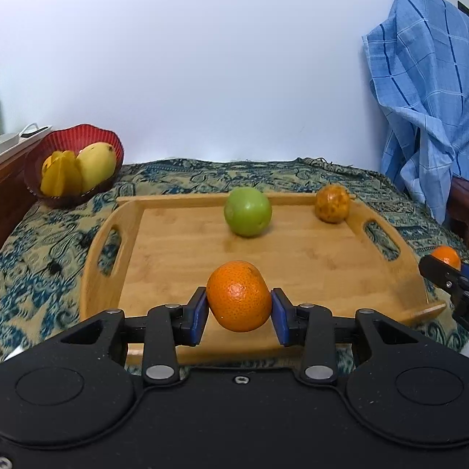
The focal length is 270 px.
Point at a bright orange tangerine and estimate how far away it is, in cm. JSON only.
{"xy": [239, 295], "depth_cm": 13.1}
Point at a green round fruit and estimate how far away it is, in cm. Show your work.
Pixel: (248, 212)
Edges: (247, 187), (247, 237)
Size in the image = 237 - 187 = 50 px
Physical size: about 6.3 cm
Distance = focal length * physical size / size in the image = 270 * 6.3 / 50 = 34.0 cm
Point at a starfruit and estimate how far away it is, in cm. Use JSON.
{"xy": [61, 173], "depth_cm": 37.5}
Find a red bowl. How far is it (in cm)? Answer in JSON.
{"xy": [61, 139], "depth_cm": 49.9}
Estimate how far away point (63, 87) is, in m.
0.535
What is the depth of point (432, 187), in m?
0.570
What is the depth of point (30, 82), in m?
0.495
